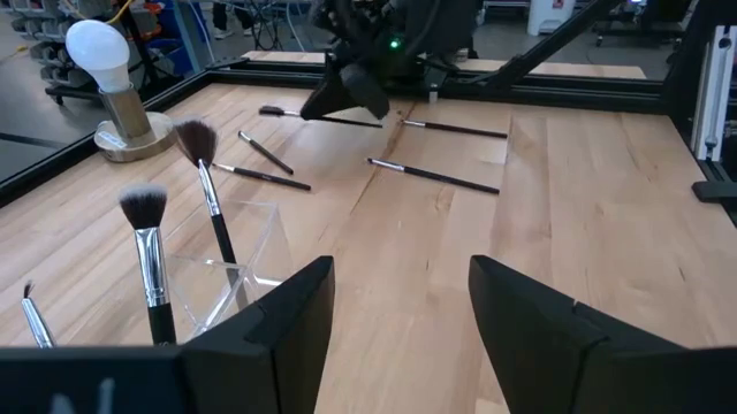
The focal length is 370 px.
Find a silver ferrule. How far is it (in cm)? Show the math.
Position in the image: (150, 246)
Edges: (146, 229), (159, 305)
Apparent size = sqrt((159 - 146)^2 + (305 - 229)^2) = 77 px
Actual size ≈ 4.5 cm
Depth = focal length * actual size / apparent size = 370 * 4.5 / 77 = 21.6 cm
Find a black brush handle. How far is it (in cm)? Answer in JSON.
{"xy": [159, 312], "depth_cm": 21.5}
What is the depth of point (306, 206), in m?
0.381
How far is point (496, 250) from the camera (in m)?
0.318
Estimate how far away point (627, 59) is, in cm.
278.6
